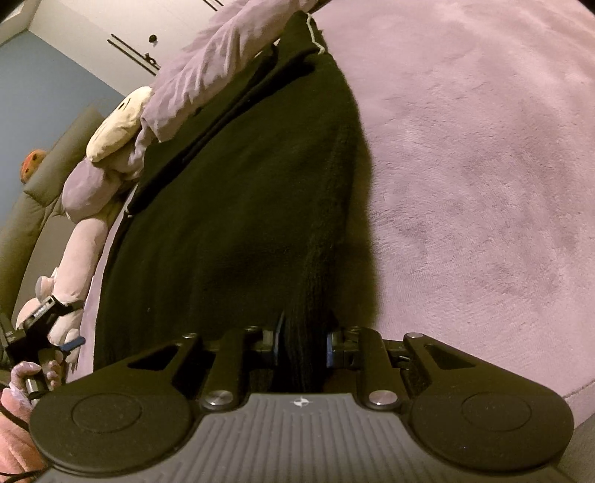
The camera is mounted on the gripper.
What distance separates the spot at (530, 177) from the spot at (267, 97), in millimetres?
305
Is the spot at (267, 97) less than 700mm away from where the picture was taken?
yes
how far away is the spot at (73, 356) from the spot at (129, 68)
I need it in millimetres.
2447
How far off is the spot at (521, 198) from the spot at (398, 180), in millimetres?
77
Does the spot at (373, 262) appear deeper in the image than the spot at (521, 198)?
yes
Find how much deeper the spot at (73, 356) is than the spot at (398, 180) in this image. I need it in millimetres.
366
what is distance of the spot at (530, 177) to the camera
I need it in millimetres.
104
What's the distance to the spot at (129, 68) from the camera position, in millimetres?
1720
